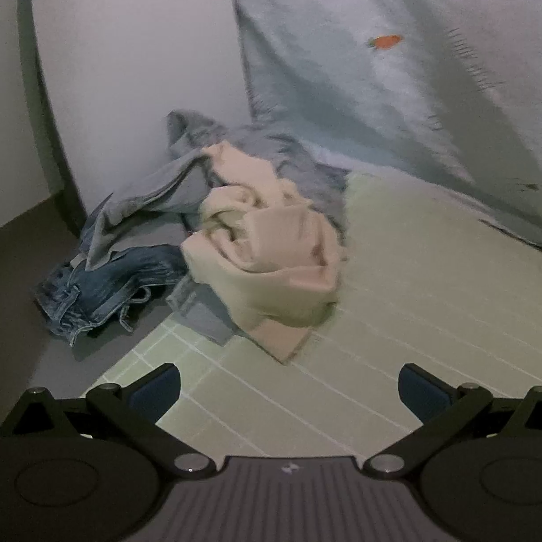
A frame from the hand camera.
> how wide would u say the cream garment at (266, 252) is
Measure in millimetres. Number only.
186
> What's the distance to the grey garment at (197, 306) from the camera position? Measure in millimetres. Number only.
371
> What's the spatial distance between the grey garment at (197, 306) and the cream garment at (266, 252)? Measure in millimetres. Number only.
118
